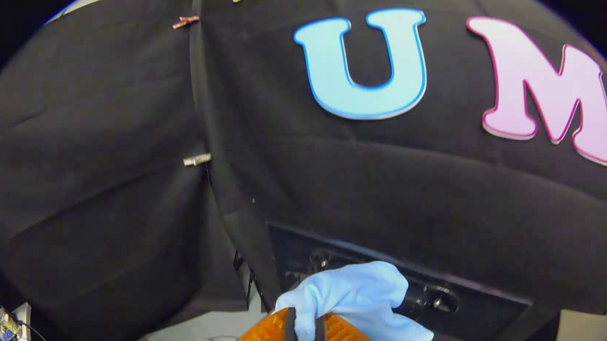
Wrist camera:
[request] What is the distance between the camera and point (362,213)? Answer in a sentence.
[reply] Point (362,213) is at a depth of 0.598 m.
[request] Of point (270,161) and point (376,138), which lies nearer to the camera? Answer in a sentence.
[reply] Weighing point (270,161) against point (376,138) for camera distance, the nearer is point (376,138).
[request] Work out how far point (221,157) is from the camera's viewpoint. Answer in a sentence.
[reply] Looking through the camera, point (221,157) is about 0.873 m away.
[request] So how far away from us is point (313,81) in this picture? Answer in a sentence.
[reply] The estimated depth of point (313,81) from the camera is 0.562 m.
